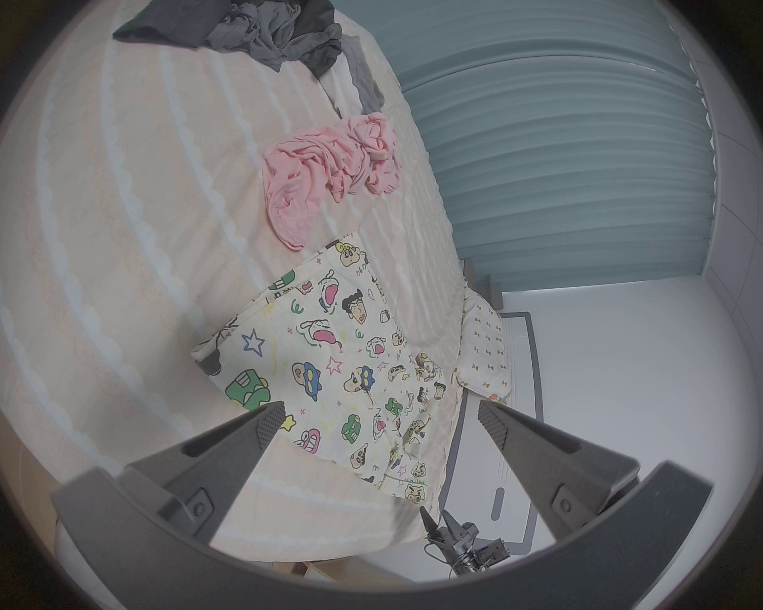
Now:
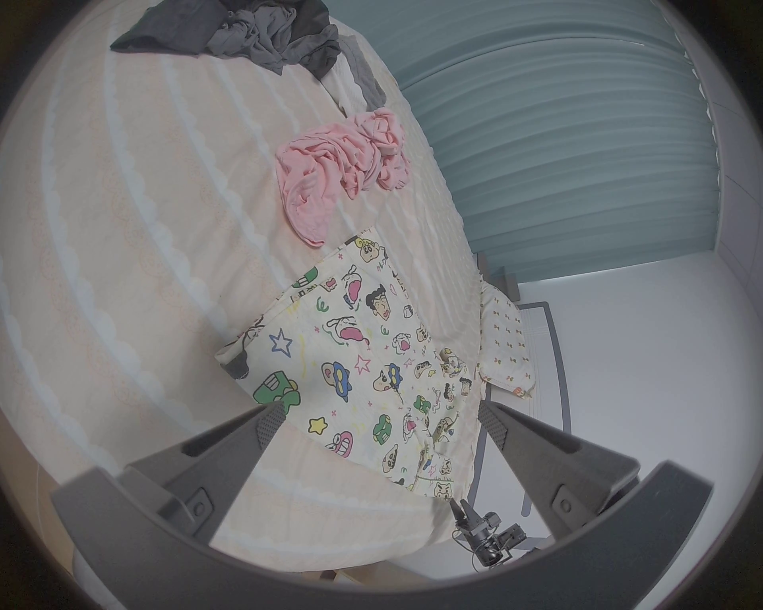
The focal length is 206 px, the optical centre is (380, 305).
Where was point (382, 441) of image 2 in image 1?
[351, 440]
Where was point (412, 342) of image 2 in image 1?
[387, 346]
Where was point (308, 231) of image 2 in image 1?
[289, 234]
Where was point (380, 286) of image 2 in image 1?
[358, 291]
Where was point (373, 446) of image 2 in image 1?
[342, 443]
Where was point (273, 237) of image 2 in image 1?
[253, 239]
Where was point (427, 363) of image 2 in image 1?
[401, 367]
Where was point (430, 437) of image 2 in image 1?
[400, 438]
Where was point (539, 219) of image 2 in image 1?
[528, 231]
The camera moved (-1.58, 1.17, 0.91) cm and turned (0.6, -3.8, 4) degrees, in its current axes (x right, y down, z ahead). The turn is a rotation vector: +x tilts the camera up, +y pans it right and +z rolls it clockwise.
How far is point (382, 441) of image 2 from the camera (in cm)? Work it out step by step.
Same point in image 1: (351, 440)
Lens distortion: too large to triangulate
Estimated depth ~ 27.4 cm
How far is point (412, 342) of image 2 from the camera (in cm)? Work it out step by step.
Same point in image 1: (387, 346)
Lens distortion: small
Without the rotation = (387, 346) rotated by (-0.6, 3.8, -4) degrees = (404, 347)
Shift in x = 404 - 412 = -8 px, too small to triangulate
Estimated depth ~ 38.8 cm
